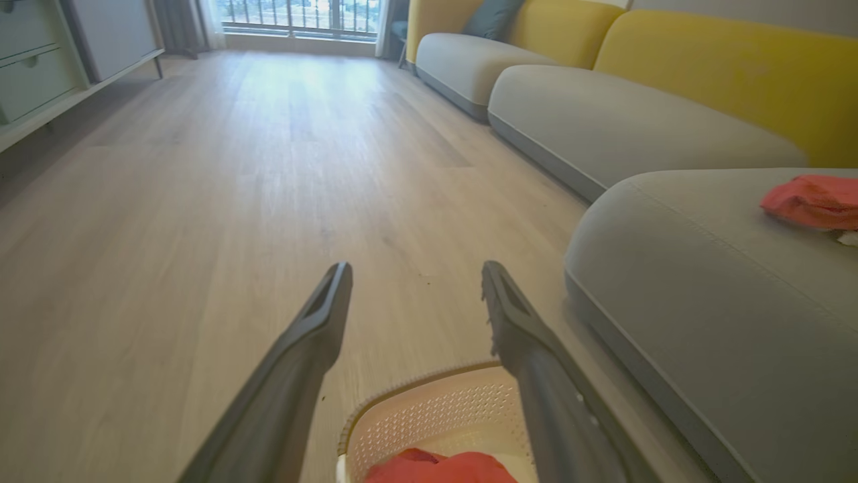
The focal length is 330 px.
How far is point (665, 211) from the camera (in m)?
0.53
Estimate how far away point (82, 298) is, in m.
0.68
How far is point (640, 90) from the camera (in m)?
1.29
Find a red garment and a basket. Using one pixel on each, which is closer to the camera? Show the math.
Red garment: pixel (415, 467), depth ≈ 43.3 cm
Basket: pixel (448, 414), depth ≈ 49.6 cm
Depths: 43.3 < 49.6
Closer: red garment
